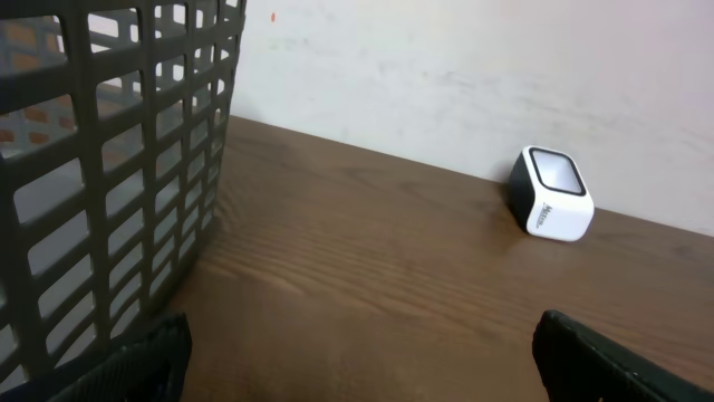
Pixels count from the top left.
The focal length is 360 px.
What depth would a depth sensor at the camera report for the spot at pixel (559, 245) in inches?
It's roughly 18.9 in from the lens.
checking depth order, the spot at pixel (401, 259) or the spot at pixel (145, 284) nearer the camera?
Looks like the spot at pixel (145, 284).
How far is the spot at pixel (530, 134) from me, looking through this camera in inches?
About 22.4 in from the camera.
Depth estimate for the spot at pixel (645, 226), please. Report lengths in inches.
23.5 in.
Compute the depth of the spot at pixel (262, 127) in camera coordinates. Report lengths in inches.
Roughly 23.2 in.
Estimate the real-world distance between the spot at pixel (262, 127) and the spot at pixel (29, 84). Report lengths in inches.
I get 20.0 in.
